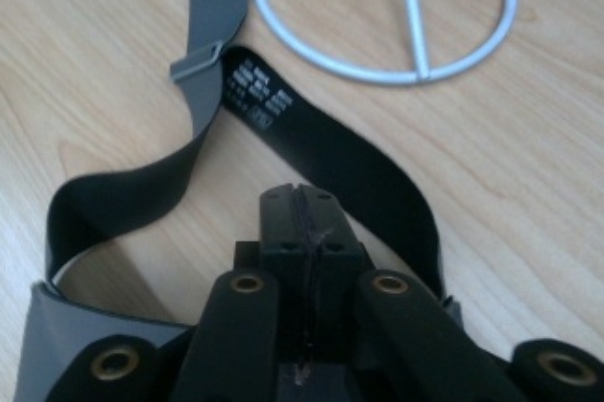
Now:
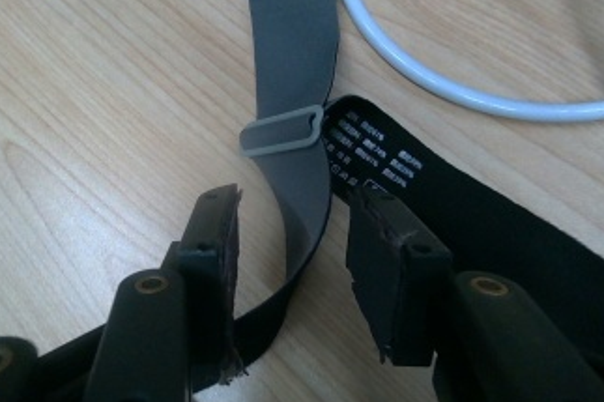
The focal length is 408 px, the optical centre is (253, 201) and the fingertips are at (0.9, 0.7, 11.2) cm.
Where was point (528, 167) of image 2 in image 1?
[361, 111]
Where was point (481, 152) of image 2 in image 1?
[332, 99]
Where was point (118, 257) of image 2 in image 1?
[70, 143]
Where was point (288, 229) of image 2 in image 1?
[195, 124]
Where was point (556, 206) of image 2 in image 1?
[375, 136]
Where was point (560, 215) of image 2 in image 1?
[378, 142]
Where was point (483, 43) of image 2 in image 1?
[341, 35]
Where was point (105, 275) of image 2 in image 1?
[58, 155]
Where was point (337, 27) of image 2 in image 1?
[247, 13]
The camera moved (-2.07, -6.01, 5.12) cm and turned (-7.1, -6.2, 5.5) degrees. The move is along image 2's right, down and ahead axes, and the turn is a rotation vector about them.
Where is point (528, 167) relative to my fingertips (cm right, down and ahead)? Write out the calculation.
Match in image 1: (361, 111)
Lens distortion: small
Without the rotation = (361, 111) rotated by (7.1, 6.2, -5.5) degrees = (403, 39)
Parallax in y = 39 - 167 = -128 px
Pixels from centre = 39 - 201 = -162 px
Depth = (focal length * move down - pixels from centre * move ahead) / parallax = (408 * (-6.01) - (-162) * 5.12) / (-128) = (-2452.08 - (-829.44)) / (-128) = -1622.64 / (-128) = 12.7 cm
Right of the camera = (x - centre x) * depth / focal length = (528 - 253) * 12.7 / 408 = 8.6 cm
Down from the camera = (y - centre y) * depth / focal length = (167 - 201) * 12.7 / 408 = -1.1 cm
Offset = (right, down, depth) - fingertips = (8.6, -1.1, 12.7) - (0.9, 0.7, 11.2) = (7.7, -1.8, 1.5) cm
Between the fingers? no
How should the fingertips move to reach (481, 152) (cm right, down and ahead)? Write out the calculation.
Match in image 1: (332, 99)
Lens distortion: small
Without the rotation = (332, 99) rotated by (7.1, 6.2, -5.5) degrees = (370, 30)
Parallax in y = 30 - 152 = -122 px
Pixels from centre = 30 - 201 = -171 px
Depth = (focal length * move down - pixels from centre * move ahead) / parallax = (408 * (-6.01) - (-171) * 5.12) / (-122) = (-2452.08 - (-875.52)) / (-122) = -1576.56 / (-122) = 12.9 cm
Right of the camera = (x - centre x) * depth / focal length = (481 - 253) * 12.9 / 408 = 7.2 cm
Down from the camera = (y - centre y) * depth / focal length = (152 - 201) * 12.9 / 408 = -1.5 cm
Offset = (right, down, depth) - fingertips = (7.2, -1.5, 12.9) - (0.9, 0.7, 11.2) = (6.3, -2.2, 1.7) cm
Between the fingers? no
